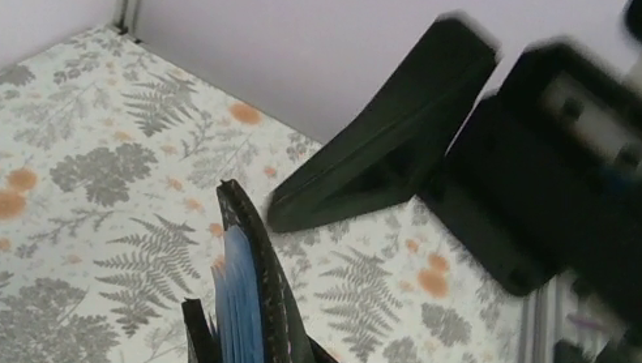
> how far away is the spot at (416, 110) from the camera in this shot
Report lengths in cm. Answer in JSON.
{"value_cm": 15.8}
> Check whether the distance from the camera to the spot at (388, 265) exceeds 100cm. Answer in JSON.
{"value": false}
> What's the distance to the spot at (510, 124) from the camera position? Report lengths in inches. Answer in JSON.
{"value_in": 7.5}
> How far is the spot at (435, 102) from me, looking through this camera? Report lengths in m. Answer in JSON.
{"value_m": 0.160}
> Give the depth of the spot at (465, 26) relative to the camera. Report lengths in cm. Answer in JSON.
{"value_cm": 17.0}
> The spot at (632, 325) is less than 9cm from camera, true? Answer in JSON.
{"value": false}
